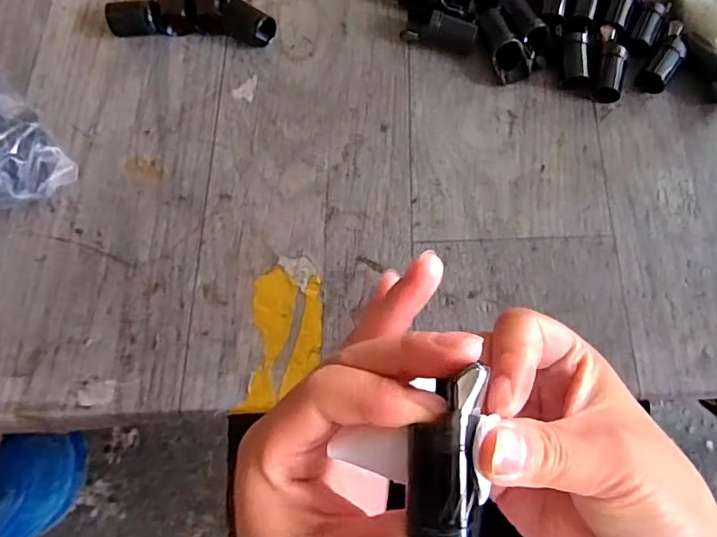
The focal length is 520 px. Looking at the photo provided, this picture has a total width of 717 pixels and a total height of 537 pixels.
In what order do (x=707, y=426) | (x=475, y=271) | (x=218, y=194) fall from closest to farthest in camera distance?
(x=475, y=271) → (x=218, y=194) → (x=707, y=426)

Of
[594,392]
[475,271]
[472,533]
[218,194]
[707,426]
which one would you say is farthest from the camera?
[707,426]

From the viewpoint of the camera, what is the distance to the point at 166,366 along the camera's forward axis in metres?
0.317

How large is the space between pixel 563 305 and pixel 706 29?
8.44 inches

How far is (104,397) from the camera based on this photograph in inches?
12.50

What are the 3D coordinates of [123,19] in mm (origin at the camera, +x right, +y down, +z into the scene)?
(-153, -166, 357)

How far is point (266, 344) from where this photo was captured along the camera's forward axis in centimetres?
31.4

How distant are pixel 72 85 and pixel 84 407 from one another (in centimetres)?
20.7

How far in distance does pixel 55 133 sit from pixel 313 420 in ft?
0.929

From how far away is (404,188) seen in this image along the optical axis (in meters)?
0.325

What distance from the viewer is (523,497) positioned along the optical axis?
21.0cm

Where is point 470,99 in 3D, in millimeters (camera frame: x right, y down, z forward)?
(77, -115, 336)

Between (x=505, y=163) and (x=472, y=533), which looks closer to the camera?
(x=472, y=533)

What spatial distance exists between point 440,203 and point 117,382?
0.677ft

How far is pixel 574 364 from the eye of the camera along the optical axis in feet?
0.666

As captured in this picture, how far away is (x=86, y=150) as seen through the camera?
355 mm

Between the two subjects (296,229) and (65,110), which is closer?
(296,229)

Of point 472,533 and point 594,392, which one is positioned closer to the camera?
point 472,533

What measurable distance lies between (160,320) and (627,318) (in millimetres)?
271

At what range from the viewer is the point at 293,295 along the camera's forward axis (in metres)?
0.318

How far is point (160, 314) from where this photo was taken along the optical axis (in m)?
0.325

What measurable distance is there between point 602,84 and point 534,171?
0.075 m

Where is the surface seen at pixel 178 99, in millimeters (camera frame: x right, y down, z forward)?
(-117, -114, 358)
